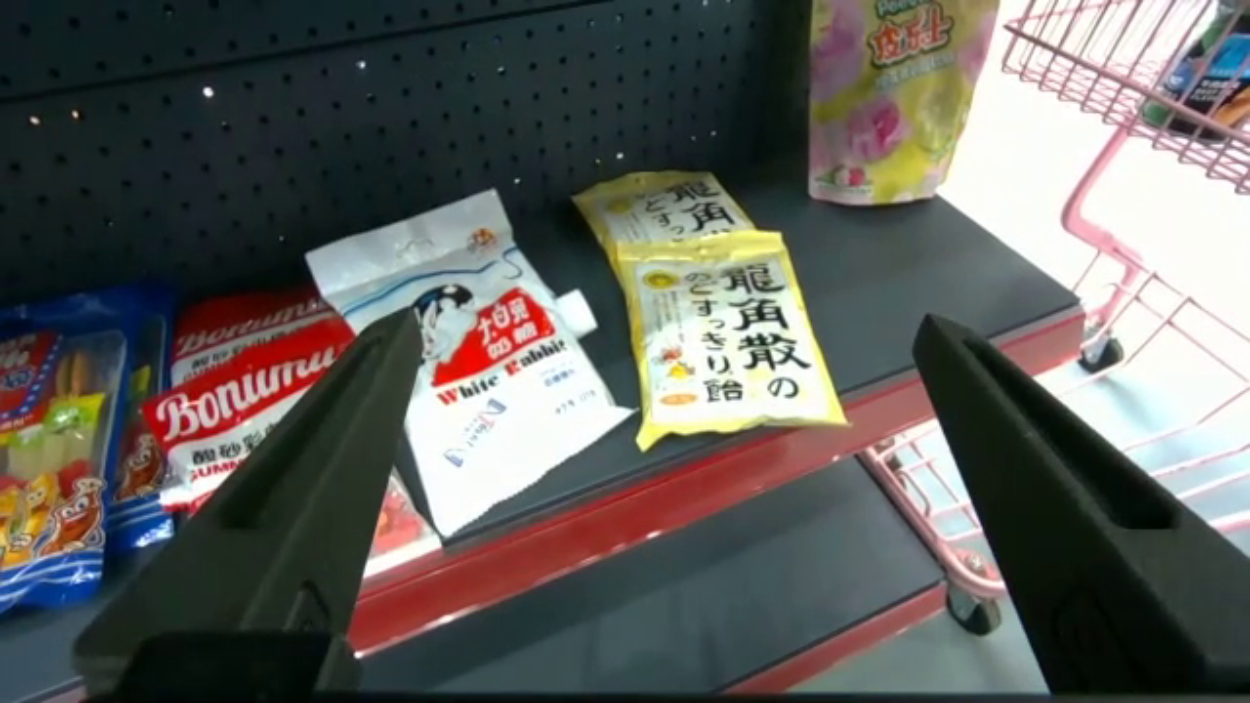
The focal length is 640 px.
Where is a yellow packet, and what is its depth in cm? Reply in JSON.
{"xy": [735, 377], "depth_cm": 41.7}
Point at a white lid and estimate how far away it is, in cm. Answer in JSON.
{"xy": [571, 303], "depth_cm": 45.6}
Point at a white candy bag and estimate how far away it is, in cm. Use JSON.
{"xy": [510, 409], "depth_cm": 39.6}
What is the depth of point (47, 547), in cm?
33.1
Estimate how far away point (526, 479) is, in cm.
38.8
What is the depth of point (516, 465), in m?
0.39
